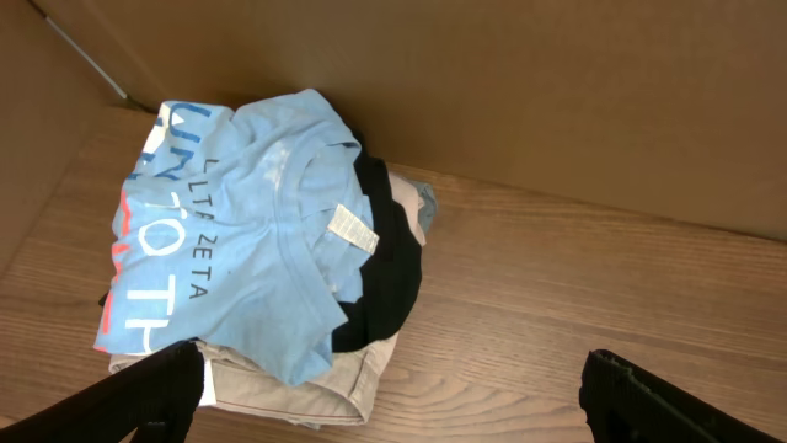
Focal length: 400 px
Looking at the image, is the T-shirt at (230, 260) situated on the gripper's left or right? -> Left
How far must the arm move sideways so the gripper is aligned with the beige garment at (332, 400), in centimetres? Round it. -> Left: 6 centimetres
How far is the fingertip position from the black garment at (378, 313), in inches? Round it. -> 11 inches
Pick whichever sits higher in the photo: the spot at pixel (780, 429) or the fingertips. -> The fingertips
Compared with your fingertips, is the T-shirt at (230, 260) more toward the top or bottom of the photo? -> Top
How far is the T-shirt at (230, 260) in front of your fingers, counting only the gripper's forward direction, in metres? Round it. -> 0.20 metres
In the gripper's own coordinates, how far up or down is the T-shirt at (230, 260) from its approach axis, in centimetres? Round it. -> Down: 10 centimetres
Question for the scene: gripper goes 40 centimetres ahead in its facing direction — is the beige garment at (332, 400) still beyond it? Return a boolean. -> False
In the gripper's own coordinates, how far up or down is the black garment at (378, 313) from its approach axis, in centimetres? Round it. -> Down: 16 centimetres
